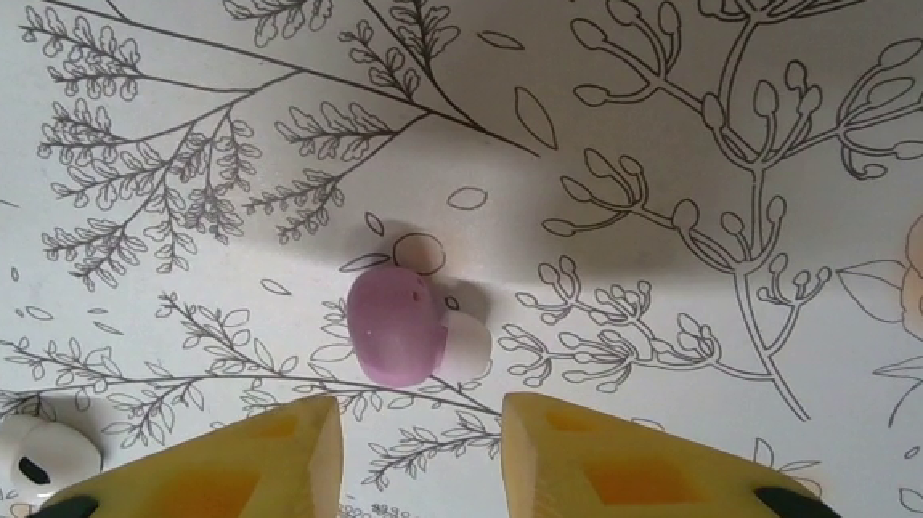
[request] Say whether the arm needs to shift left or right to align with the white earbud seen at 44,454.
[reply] Left.
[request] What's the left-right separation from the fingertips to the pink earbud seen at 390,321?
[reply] Left 0.5 cm.
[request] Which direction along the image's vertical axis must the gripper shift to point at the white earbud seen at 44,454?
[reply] Down.
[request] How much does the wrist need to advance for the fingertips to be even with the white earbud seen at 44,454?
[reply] 2.5 cm.
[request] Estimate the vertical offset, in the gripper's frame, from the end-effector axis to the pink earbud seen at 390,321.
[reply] Up 0.7 cm.
